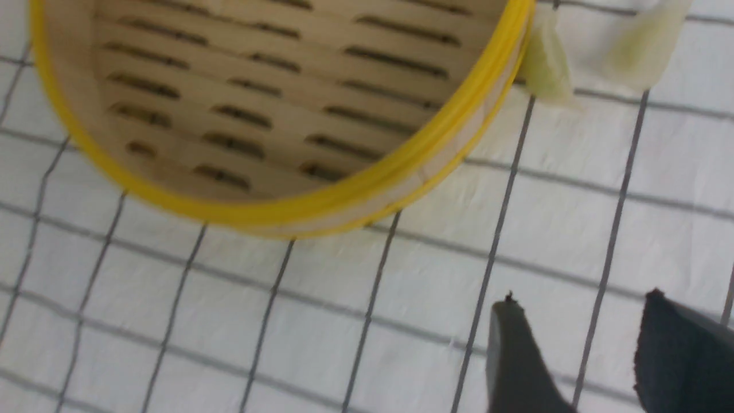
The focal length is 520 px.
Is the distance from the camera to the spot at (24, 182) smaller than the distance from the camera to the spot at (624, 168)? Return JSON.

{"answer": false}

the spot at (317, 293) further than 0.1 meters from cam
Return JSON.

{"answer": true}

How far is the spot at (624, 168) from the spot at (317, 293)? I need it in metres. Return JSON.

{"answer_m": 0.154}

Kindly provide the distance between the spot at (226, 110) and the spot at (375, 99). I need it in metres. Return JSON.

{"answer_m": 0.076}

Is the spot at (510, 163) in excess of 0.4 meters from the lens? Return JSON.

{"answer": false}

